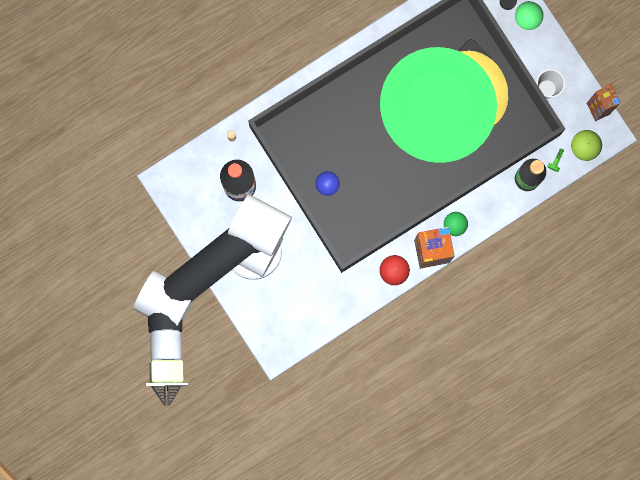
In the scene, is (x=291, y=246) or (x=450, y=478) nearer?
(x=291, y=246)

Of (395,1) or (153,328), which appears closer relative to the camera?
(153,328)

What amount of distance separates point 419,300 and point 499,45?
0.858 m

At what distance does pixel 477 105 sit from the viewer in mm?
4996

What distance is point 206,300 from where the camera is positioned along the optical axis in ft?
18.592

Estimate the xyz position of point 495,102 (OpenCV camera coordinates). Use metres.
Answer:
(0.398, -0.312, 4.979)

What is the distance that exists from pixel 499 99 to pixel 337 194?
43.7 centimetres

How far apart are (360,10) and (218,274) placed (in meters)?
1.138

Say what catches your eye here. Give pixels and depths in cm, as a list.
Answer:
- ball (327, 183): 502.5 cm
- box (603, 102): 491.2 cm

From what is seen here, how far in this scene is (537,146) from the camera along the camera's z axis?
4972 mm

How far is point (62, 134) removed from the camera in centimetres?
570.3

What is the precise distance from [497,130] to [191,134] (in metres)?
0.965

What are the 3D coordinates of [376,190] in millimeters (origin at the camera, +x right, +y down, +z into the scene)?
(131, -115, 5081)

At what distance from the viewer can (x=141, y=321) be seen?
5.662 metres

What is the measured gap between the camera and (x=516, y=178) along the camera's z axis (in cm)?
504.2

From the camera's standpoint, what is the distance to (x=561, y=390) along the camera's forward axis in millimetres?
5647

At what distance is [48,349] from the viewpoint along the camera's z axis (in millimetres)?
5656
